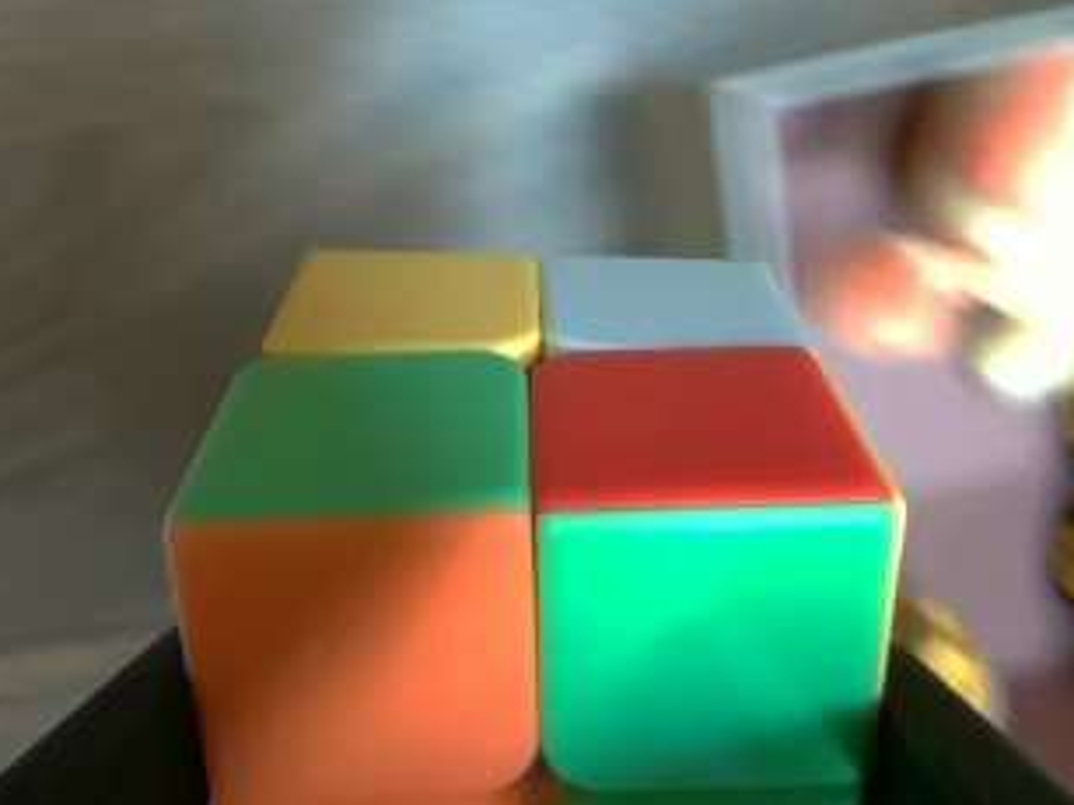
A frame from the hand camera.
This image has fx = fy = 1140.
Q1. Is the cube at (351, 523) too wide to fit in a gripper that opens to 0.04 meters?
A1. nope

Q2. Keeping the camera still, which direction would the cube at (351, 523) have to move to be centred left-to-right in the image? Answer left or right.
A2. right

